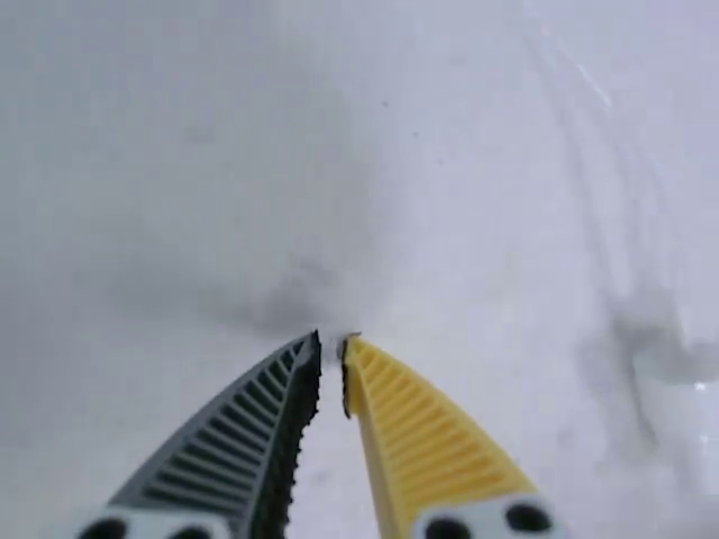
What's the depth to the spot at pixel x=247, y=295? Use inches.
5.4 inches

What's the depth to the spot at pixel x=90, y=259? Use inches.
5.2 inches

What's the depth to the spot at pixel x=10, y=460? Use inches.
5.2 inches

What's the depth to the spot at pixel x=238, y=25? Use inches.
5.2 inches

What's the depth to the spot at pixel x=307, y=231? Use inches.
5.5 inches

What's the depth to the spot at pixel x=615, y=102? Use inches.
5.6 inches

